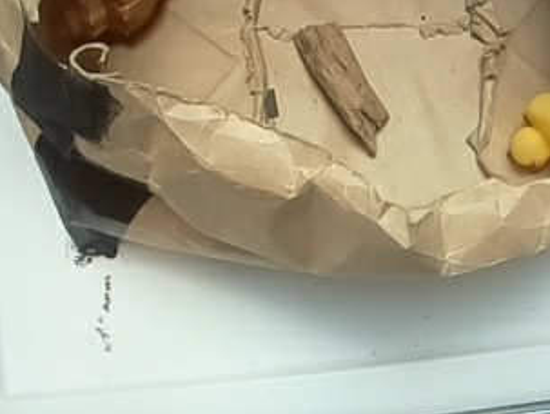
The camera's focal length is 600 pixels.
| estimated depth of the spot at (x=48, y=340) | 33.7 centimeters |
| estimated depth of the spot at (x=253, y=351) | 32.5 centimeters |
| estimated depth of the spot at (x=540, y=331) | 31.2 centimeters |
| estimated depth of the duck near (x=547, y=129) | 30.7 centimeters |
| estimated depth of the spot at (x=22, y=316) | 34.1 centimeters |
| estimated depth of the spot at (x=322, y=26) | 33.6 centimeters |
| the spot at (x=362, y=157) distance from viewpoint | 32.5 centimeters |
